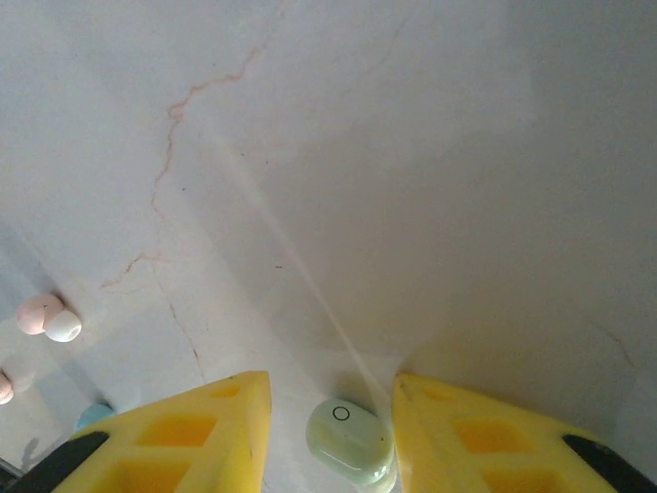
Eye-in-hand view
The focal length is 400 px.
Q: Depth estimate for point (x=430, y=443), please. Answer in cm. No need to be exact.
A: 6 centimeters
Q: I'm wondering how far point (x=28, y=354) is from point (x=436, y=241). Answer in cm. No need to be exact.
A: 24 centimeters
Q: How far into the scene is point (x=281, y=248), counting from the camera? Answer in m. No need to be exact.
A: 0.09 meters
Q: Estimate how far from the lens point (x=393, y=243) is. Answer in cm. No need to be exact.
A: 8 centimeters
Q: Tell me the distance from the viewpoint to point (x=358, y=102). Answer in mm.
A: 67 millimeters
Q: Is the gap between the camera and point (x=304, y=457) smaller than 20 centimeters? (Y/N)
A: Y
